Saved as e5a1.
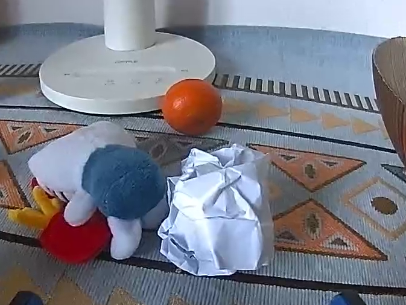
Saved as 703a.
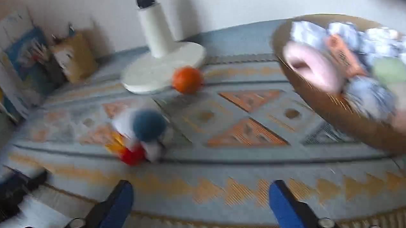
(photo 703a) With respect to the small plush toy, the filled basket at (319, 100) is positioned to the right in the frame.
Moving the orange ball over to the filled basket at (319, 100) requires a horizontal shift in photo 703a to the right.
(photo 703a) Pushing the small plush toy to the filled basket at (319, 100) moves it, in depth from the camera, closer
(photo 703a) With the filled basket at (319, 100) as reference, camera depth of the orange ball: farther.
